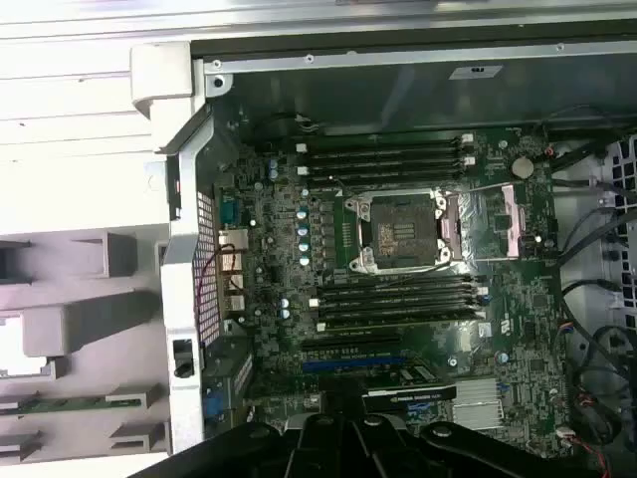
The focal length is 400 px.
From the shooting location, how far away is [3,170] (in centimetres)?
37.1

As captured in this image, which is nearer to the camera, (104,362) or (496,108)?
(496,108)

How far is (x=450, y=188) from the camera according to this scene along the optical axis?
14.20 inches

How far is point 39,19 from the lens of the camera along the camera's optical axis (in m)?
0.377

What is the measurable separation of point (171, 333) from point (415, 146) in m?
0.265

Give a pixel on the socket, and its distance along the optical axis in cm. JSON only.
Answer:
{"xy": [404, 228], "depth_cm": 35.8}

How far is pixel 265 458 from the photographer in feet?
0.329

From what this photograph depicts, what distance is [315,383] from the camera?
0.349 metres

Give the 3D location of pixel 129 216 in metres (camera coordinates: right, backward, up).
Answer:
(-0.179, -0.371, 0.026)

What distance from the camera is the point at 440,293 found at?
14.05 inches

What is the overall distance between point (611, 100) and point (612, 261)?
0.153 meters

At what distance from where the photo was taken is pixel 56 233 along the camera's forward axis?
36.4 centimetres

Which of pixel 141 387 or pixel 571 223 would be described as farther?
pixel 571 223

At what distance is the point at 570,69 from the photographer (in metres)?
0.247

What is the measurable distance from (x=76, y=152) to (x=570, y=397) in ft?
1.690

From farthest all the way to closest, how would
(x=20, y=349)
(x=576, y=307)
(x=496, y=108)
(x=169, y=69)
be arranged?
(x=576, y=307)
(x=20, y=349)
(x=496, y=108)
(x=169, y=69)

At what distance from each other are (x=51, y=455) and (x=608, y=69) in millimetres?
536

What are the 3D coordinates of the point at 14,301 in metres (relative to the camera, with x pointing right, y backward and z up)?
(-0.281, -0.359, -0.053)
